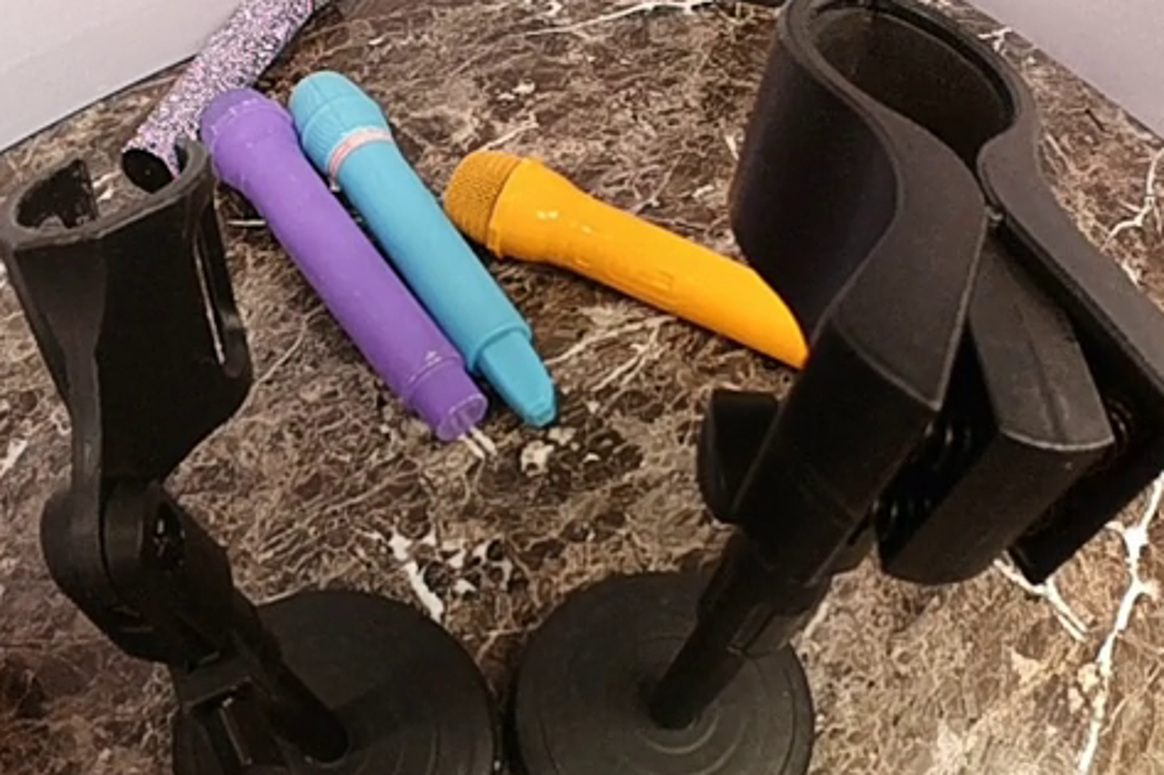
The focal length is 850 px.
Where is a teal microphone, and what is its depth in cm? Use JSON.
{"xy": [343, 126], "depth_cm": 38.5}
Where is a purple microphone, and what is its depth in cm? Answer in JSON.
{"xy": [249, 134], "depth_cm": 37.4}
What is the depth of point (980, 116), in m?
0.122
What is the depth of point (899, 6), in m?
0.127
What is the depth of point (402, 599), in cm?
30.2
